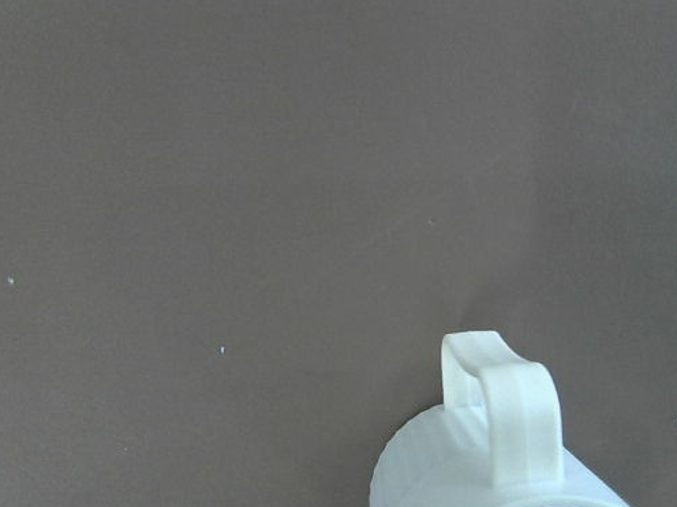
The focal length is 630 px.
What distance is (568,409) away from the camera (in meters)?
0.237

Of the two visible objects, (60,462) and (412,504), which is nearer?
(412,504)

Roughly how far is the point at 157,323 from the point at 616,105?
186 millimetres

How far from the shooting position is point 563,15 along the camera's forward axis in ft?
0.752

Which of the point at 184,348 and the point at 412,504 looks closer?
the point at 412,504

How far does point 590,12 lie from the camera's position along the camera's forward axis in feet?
0.752

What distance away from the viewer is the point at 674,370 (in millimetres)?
236

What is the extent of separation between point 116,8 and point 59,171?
6.0 centimetres

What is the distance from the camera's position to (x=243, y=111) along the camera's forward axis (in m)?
0.231

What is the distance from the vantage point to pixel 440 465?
18.9 cm

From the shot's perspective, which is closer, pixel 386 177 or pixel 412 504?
pixel 412 504

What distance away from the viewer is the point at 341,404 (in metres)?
0.237

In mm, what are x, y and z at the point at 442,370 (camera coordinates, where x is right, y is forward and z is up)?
(39, 234, -44)

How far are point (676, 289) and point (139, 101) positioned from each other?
20.9 cm

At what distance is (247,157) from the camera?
0.232 meters

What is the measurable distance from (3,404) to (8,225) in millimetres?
65

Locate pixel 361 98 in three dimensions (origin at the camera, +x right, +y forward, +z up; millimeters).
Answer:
(8, 231, 55)

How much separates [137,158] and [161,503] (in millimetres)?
128

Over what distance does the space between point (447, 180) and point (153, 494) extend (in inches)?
6.31

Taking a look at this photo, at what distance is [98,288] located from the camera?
0.234 meters

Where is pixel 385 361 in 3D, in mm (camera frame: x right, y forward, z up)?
(18, 236, -41)
